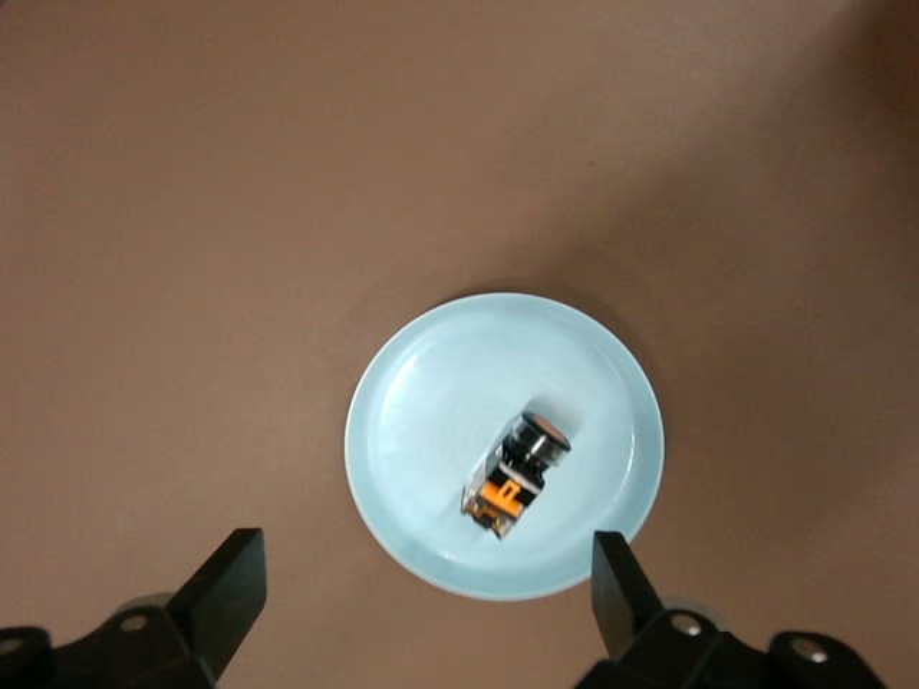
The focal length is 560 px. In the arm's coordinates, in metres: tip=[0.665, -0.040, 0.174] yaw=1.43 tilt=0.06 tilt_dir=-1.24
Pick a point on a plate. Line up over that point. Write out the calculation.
Plate: at (432, 431)
Where the gripper would land: (461, 422)
Gap right in the image ≈ -0.017 m
Gap up in the image ≈ -0.004 m
Image right, in the arm's axes = (cos(yaw), sin(yaw)) = (cos(1.43), sin(1.43)) = (0.140, 0.990)
Image up, in the arm's axes = (-sin(yaw), cos(yaw)) = (-0.990, 0.140)
Move = gap right · image right + gap up · image up = -0.017 · (0.140, 0.990) + (-0.004) · (-0.990, 0.140) = (0.002, -0.017) m
Target = tip + move = (0.665, -0.040) + (0.002, -0.017) = (0.667, -0.057) m
Length of the move = √(0.002² + (-0.017)²) = 0.017 m
Lined up before the move (within 0.02 m)? 0.017 < 0.02, so yes
